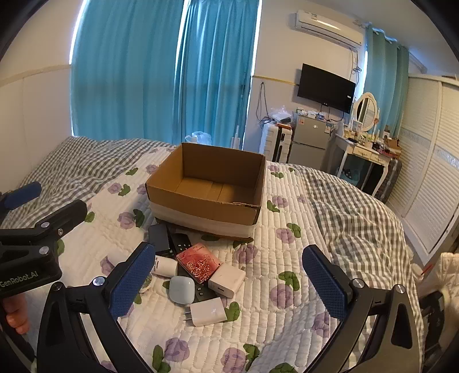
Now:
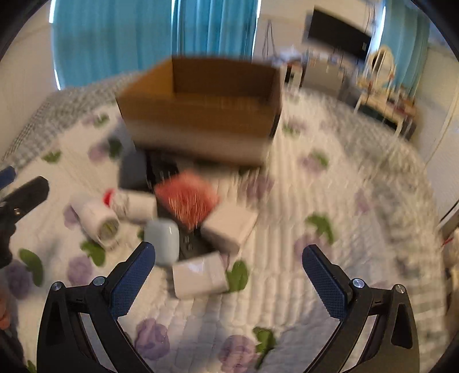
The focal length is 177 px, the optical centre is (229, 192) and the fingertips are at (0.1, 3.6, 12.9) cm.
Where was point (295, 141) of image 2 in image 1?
[276, 215]
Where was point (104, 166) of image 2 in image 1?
[131, 231]
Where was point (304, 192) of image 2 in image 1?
[279, 257]
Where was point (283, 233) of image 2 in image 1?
[263, 285]
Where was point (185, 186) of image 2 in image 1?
[196, 253]
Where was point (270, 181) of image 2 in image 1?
[254, 251]
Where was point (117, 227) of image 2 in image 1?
[150, 280]
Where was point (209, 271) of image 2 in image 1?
[214, 309]
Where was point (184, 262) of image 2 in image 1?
[198, 303]
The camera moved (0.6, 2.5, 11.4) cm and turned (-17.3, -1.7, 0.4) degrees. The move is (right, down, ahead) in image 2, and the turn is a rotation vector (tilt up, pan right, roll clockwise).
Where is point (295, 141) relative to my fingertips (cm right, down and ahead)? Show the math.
In image 1: (276, 215)
Lens distortion: too large to triangulate
Depth ≈ 29.7 cm
Right of the camera ≈ 12.0 cm
Down from the camera ≈ -9.4 cm
Offset = (right, down, depth) − fingertips = (12.0, -9.4, 29.7) − (0.1, 3.6, 12.9) = (11.9, -13.0, 16.8) cm
If I closed now, would that point be between the fingertips? no
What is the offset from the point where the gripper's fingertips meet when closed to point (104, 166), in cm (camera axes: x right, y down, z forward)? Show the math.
In image 1: (131, 231)
Lens distortion: too large to triangulate
Depth ≈ 23.1 cm
Right of the camera ≈ -20.2 cm
Down from the camera ≈ -4.2 cm
Offset = (right, down, depth) − fingertips = (-20.2, -4.2, 23.1) − (0.1, 3.6, 12.9) = (-20.3, -7.8, 10.2) cm
If I closed now, would that point be between the fingertips? no
